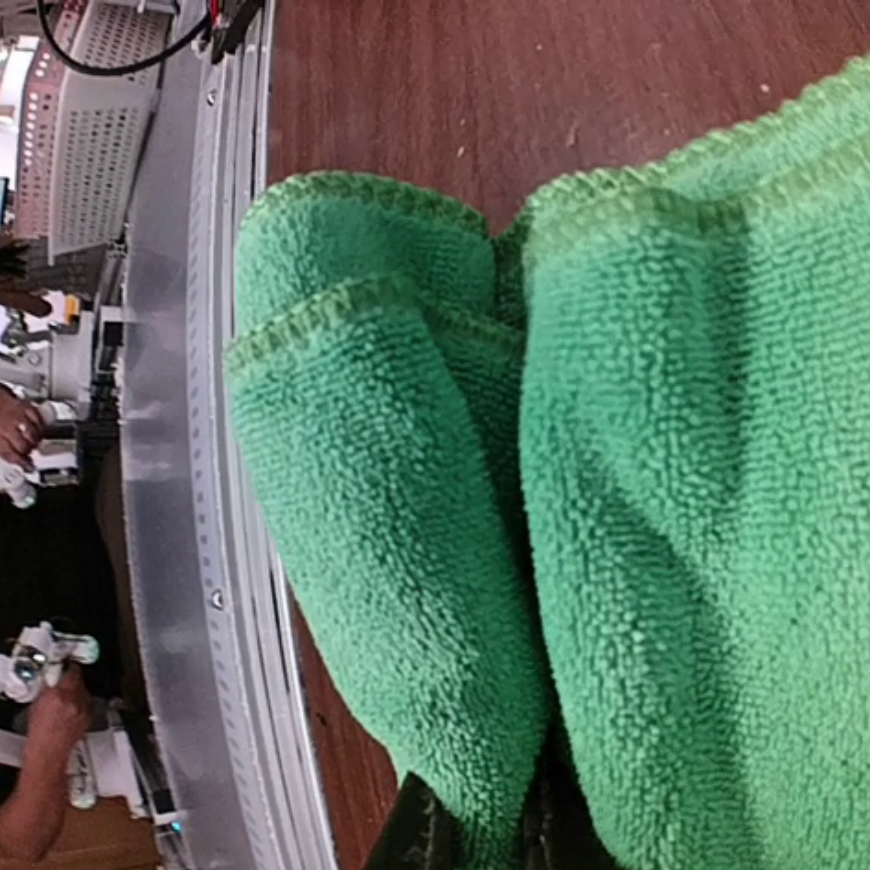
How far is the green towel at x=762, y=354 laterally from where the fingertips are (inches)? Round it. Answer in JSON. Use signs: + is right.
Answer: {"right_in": 1}
